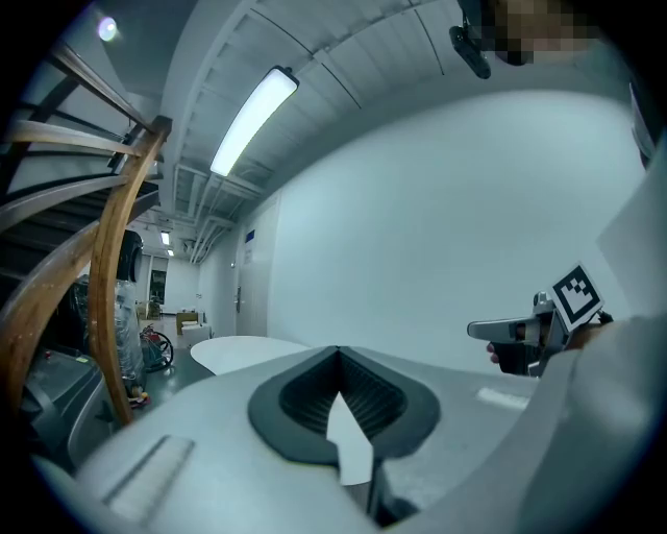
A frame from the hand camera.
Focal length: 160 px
does the spot at pixel (269, 339) sit further than 200 cm away from the lens -> No.
does the spot at pixel (249, 241) sit further than 350 cm away from the lens -> No.
does the spot at pixel (215, 233) sit further than 100 cm away from the lens -> Yes.
does the spot at pixel (325, 337) sit further than 40 cm away from the lens -> Yes.
does the spot at pixel (231, 335) sit further than 400 cm away from the lens -> No.
does the spot at pixel (416, 236) sit further than 30 cm away from the lens -> Yes.
Judge whether the spot at pixel (342, 255) lies more than 140 cm away from the camera. -> No.
